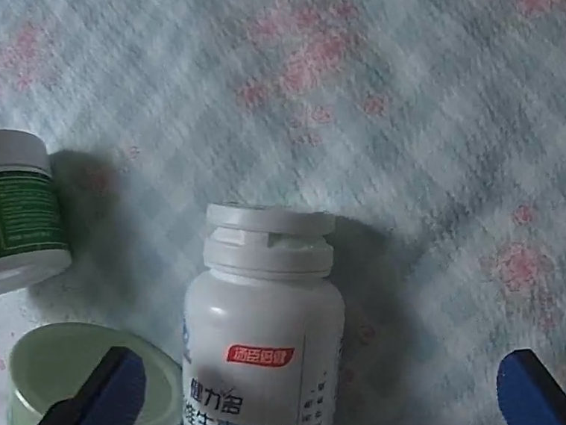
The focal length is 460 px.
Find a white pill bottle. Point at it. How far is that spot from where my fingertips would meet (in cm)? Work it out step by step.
Where the fingertips would meet: pixel (320, 356), depth ≈ 12.9 cm
White pill bottle: pixel (265, 317), depth ≈ 11.7 cm
Ahead = object depth - fingertip depth = 11.7 - 12.9 = -1.2 cm
Right of the fingertips ≈ -1.5 cm
Down from the fingertips ≈ -1.4 cm
Straight-line distance = sqrt(ahead^2 + right^2 + down^2) = sqrt((-1.2)^2 + (-1.5)^2 + (-1.4)^2) = 2.4 cm
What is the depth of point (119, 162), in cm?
17.2
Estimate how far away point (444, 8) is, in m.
0.137
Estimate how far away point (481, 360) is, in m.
0.138
